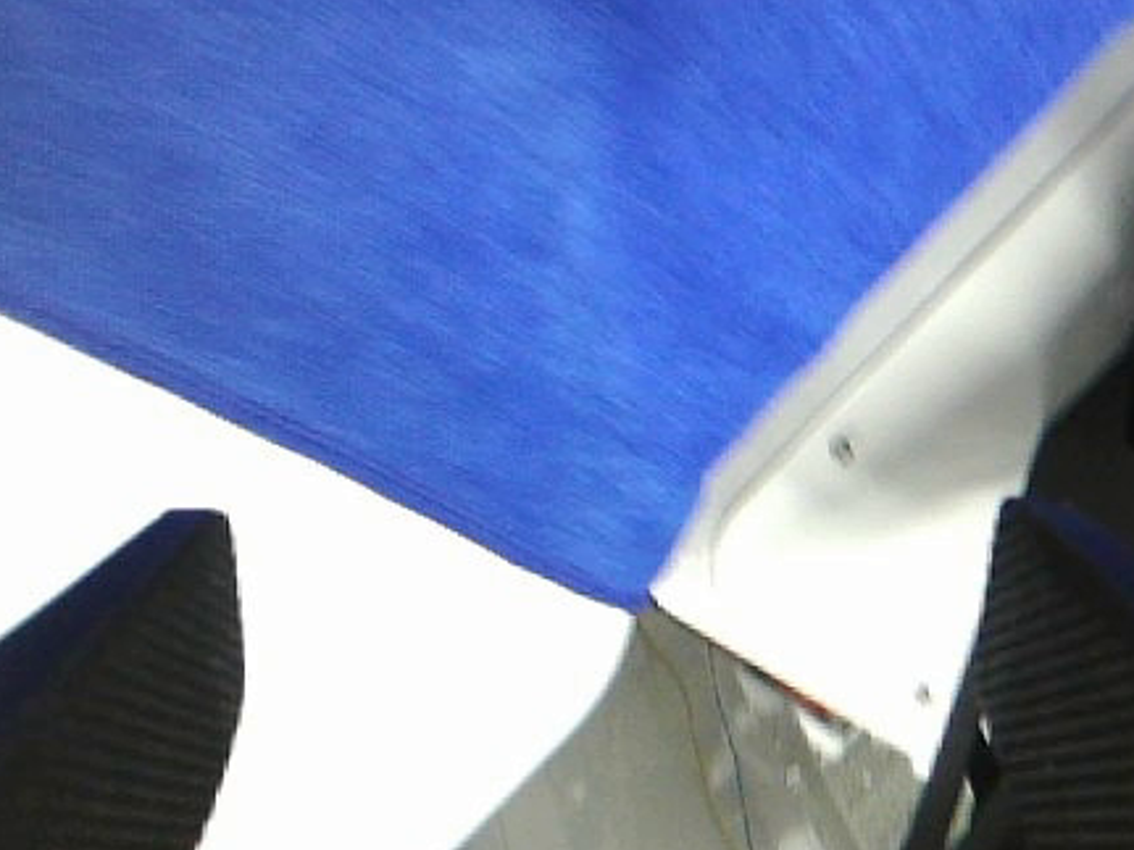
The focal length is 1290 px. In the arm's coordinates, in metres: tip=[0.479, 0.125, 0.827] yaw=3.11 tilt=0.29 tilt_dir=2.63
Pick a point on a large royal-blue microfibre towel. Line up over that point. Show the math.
Large royal-blue microfibre towel: at (432, 80)
Where the gripper would land: (450, 185)
Gap right in the image ≈ -0.003 m
Gap up in the image ≈ 0.017 m
Image right, in the arm's axes = (cos(yaw), sin(yaw)) = (cos(3.11), sin(3.11)) = (-1.000, 0.032)
Image up, in the arm's axes = (-sin(yaw), cos(yaw)) = (-0.032, -1.000)
Move = gap right × image right + gap up × image up = -0.003 × (-1.000, 0.032) + 0.017 × (-0.032, -1.000) = (0.002, -0.017) m
Goal = tip + move = (0.479, 0.125) + (0.002, -0.017) = (0.481, 0.108) m
Length of the move = √(0.002² + (-0.017)²) = 0.017 m
Lined up to begin with (within 0.02 m)? 0.017 < 0.02, so yes
